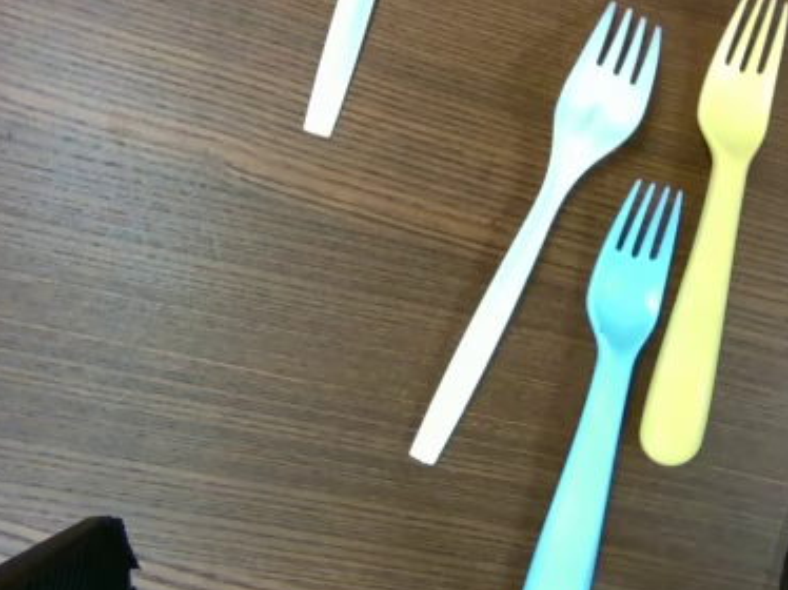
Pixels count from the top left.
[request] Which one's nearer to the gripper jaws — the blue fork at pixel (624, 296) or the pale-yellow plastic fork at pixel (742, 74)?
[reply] The blue fork is nearer.
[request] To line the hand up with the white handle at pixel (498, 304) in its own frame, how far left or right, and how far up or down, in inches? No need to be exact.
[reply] The gripper should go 1 in to the right and 1 in down.
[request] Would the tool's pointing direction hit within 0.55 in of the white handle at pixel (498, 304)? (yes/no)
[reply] No.
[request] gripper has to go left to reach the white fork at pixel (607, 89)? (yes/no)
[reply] No.
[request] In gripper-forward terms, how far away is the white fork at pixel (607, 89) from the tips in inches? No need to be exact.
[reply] Roughly 6 in.
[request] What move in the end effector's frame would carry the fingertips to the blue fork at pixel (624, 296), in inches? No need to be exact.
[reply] In the end effector's own frame, reaching the blue fork at pixel (624, 296) takes a move of 2 in to the right, 1 in down and 5 in forward.
